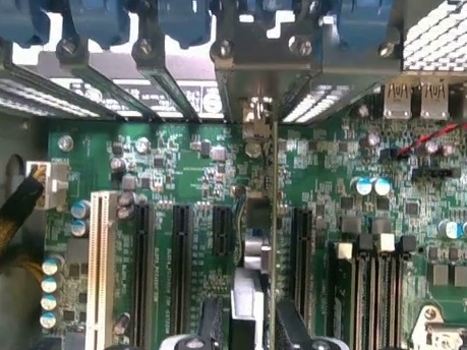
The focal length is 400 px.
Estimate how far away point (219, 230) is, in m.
0.205
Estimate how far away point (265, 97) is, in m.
0.135
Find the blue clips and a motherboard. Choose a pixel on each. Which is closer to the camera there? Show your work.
Blue clips: at (188, 8), depth ≈ 8.9 cm
Motherboard: at (167, 172), depth ≈ 21.3 cm
Compare the depths: 8.9 < 21.3
Closer: blue clips
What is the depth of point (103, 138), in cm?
21.5
